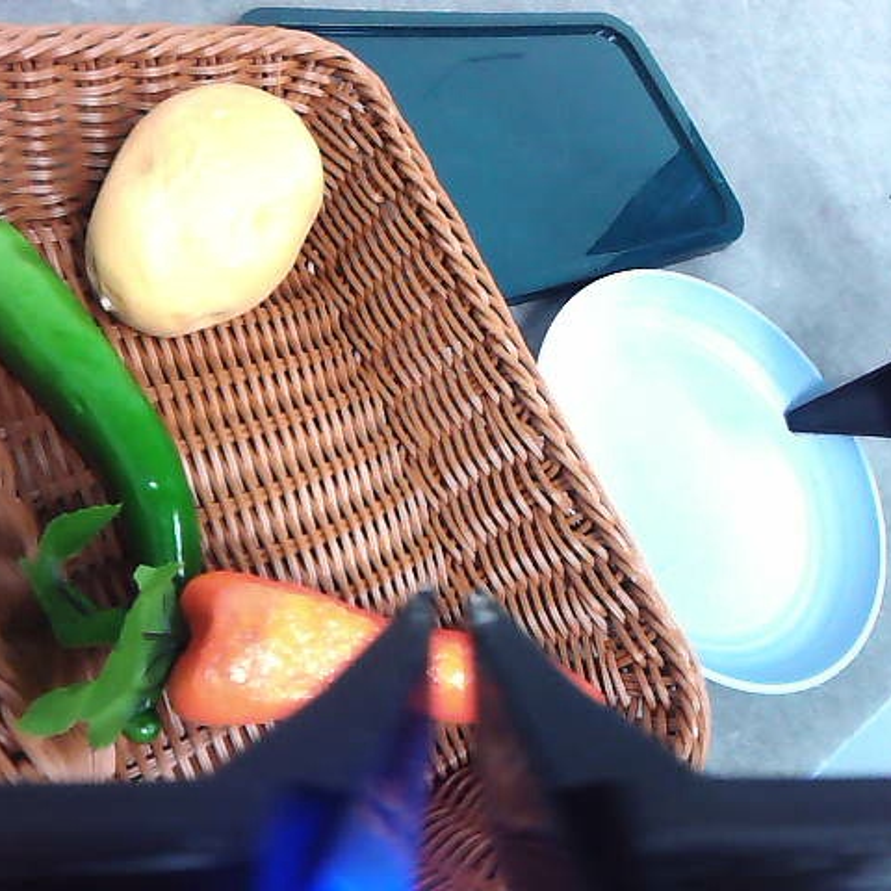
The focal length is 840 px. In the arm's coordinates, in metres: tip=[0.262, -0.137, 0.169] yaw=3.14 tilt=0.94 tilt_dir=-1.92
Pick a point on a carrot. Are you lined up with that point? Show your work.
Carrot: at (281, 650)
Spot straight below the gripper: (239, 760)
Error right in the picture ≈ -0.004 m
Error up in the picture ≈ 0.018 m
Picture right, in the arm's axes = (cos(yaw), sin(yaw)) = (cos(3.14), sin(3.14)) = (-1.000, 0.002)
Picture up, in the arm's axes = (-sin(yaw), cos(yaw)) = (-0.002, -1.000)
Move = error right * picture right + error up * picture up = -0.004 * (-1.000, 0.002) + 0.018 * (-0.002, -1.000) = (0.004, -0.018) m
Target = tip + move = (0.262, -0.137) + (0.004, -0.018) = (0.266, -0.155) m
Distance to move = sqrt(0.004^2 + (-0.018)^2) = 0.018 m
Lined up (within 0.02 m)? 0.018 < 0.02, so yes
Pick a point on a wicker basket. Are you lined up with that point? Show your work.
Wicker basket: at (403, 427)
Spot straight below the gripper: (239, 760)
Error right in the picture ≈ 0.046 m
Error up in the picture ≈ 0.119 m
Picture right, in the arm's axes = (cos(yaw), sin(yaw)) = (cos(3.14), sin(3.14)) = (-1.000, 0.002)
Picture up, in the arm's axes = (-sin(yaw), cos(yaw)) = (-0.002, -1.000)
Move = error right * picture right + error up * picture up = 0.046 * (-1.000, 0.002) + 0.119 * (-0.002, -1.000) = (-0.046, -0.119) m
Target = tip + move = (0.262, -0.137) + (-0.046, -0.119) = (0.216, -0.256) m
Distance to move = sqrt((-0.046)^2 + (-0.119)^2) = 0.128 m
Lined up (within 0.02 m)? 0.128 >= 0.02, so no
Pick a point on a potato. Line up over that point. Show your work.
Potato: at (206, 208)
Spot straight below the gripper: (239, 760)
Error right in the picture ≈ -0.041 m
Error up in the picture ≈ 0.144 m
Picture right, in the arm's axes = (cos(yaw), sin(yaw)) = (cos(3.14), sin(3.14)) = (-1.000, 0.002)
Picture up, in the arm's axes = (-sin(yaw), cos(yaw)) = (-0.002, -1.000)
Move = error right * picture right + error up * picture up = -0.041 * (-1.000, 0.002) + 0.144 * (-0.002, -1.000) = (0.041, -0.144) m
Target = tip + move = (0.262, -0.137) + (0.041, -0.144) = (0.303, -0.281) m
Distance to move = sqrt(0.041^2 + (-0.144)^2) = 0.150 m
Lined up before the move (within 0.02 m)? 0.150 >= 0.02, so no
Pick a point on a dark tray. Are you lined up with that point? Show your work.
Dark tray: at (559, 140)
Spot straight below the gripper: (239, 760)
Error right in the picture ≈ 0.133 m
Error up in the picture ≈ 0.321 m
Picture right, in the arm's axes = (cos(yaw), sin(yaw)) = (cos(3.14), sin(3.14)) = (-1.000, 0.002)
Picture up, in the arm's axes = (-sin(yaw), cos(yaw)) = (-0.002, -1.000)
Move = error right * picture right + error up * picture up = 0.133 * (-1.000, 0.002) + 0.321 * (-0.002, -1.000) = (-0.134, -0.321) m
Target = tip + move = (0.262, -0.137) + (-0.134, -0.321) = (0.128, -0.458) m
Distance to move = sqrt((-0.134)^2 + (-0.321)^2) = 0.348 m
Lined up (within 0.02 m)? 0.348 >= 0.02, so no
